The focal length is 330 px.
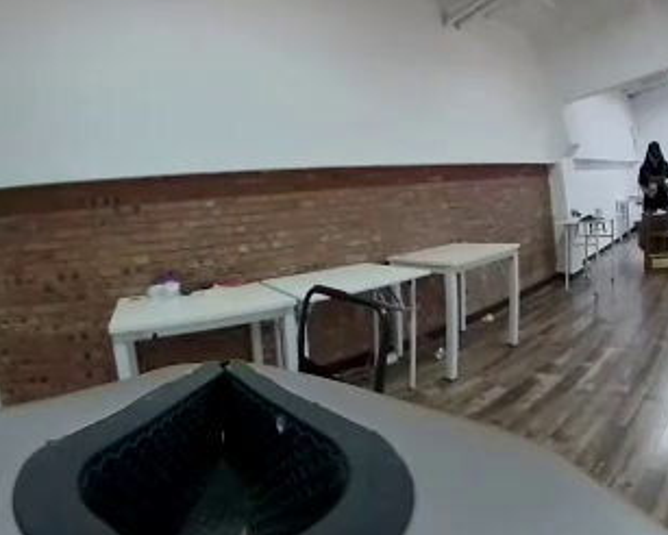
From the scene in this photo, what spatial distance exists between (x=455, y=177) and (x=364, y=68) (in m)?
1.29

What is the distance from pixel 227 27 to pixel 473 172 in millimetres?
2486

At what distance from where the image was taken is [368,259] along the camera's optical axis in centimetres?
244.5

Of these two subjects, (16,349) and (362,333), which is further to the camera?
(362,333)

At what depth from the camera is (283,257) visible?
6.824 feet

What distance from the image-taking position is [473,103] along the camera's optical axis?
285.7cm

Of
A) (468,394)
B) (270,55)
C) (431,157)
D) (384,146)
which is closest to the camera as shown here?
(270,55)

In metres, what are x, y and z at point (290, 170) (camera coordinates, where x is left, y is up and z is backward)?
(0.260, 0.618, -2.056)

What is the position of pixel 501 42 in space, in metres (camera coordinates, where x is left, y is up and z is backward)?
(-2.055, 2.355, -3.218)

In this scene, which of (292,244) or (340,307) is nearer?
(292,244)

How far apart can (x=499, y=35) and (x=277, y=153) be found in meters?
3.24

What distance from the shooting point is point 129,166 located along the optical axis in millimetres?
1395

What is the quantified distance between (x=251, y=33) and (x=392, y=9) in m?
1.39

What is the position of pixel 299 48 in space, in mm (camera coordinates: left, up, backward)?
(150, 1417, -1877)

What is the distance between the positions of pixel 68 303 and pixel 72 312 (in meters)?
0.06

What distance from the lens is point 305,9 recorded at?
1.89 meters

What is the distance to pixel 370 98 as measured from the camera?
221.1 cm

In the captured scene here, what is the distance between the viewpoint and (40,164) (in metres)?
1.13

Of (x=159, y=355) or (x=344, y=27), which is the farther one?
(x=344, y=27)

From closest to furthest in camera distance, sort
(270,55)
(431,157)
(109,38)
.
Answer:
(109,38) < (270,55) < (431,157)

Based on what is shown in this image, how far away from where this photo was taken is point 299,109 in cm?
190.6

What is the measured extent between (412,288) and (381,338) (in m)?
1.03

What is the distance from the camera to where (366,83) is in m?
2.19
